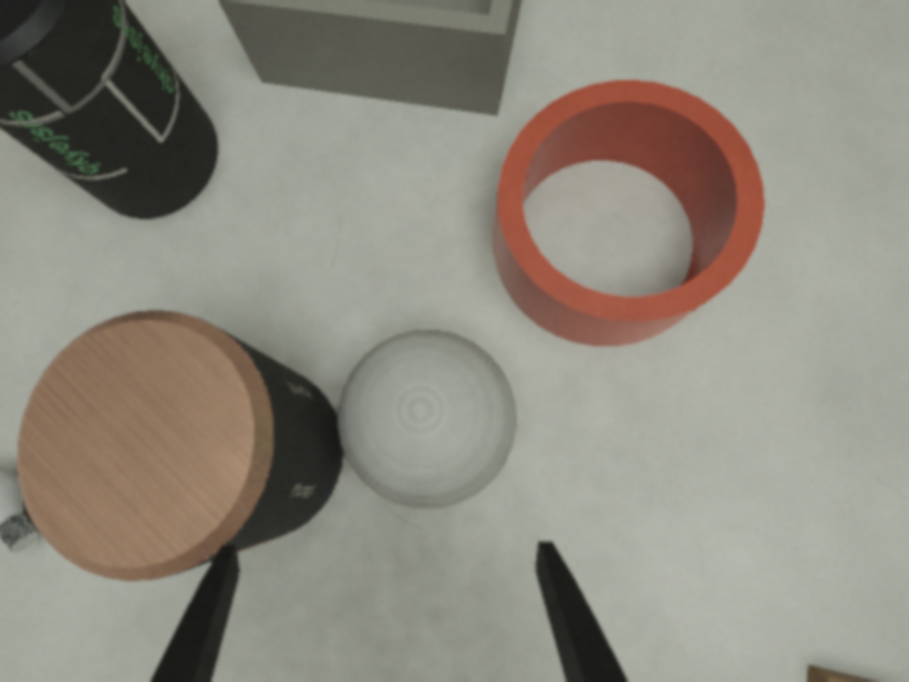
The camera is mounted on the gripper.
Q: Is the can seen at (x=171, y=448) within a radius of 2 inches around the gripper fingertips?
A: no
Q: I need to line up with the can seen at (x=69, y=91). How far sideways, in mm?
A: left: 104 millimeters
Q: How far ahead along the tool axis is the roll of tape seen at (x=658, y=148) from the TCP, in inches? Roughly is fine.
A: roughly 7 inches
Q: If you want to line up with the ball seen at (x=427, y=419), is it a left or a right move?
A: right
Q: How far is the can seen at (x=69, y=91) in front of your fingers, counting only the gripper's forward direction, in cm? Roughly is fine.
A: roughly 13 centimeters
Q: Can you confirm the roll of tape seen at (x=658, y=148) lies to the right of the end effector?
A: yes
